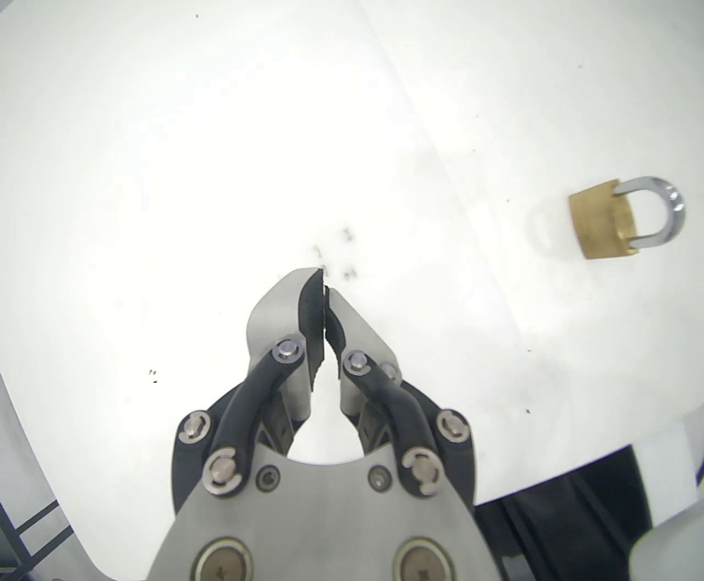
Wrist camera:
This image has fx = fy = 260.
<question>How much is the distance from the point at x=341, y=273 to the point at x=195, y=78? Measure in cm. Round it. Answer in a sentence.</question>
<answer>In the real scene, the point at x=341, y=273 and the point at x=195, y=78 are separated by 18cm, point to point.</answer>
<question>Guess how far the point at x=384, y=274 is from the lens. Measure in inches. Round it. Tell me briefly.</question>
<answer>From the lens, the point at x=384, y=274 is about 7in away.</answer>
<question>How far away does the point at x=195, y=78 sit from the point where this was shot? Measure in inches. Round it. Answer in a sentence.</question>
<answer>In camera coordinates, the point at x=195, y=78 has a depth of 7in.</answer>
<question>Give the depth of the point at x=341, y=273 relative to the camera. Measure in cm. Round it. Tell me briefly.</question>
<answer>The point at x=341, y=273 lies at roughly 19cm from the camera.</answer>
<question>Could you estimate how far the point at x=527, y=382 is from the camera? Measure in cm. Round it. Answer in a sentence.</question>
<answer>The point at x=527, y=382 has a depth from the camera of 18cm.</answer>
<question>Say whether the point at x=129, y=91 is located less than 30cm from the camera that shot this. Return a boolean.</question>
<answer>True</answer>
